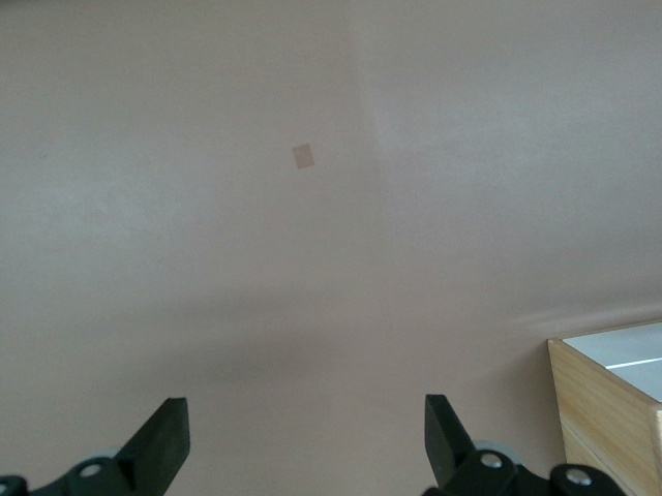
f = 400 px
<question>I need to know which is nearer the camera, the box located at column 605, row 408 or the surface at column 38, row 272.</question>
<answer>box located at column 605, row 408</answer>
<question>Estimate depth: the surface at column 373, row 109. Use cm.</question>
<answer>52.9</answer>
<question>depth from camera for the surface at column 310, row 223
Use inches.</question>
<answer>21.5</answer>
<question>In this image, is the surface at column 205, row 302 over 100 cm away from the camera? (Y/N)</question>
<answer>N</answer>
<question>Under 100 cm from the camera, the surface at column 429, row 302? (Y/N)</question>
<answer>Y</answer>
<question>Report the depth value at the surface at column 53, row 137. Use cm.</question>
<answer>55.8</answer>
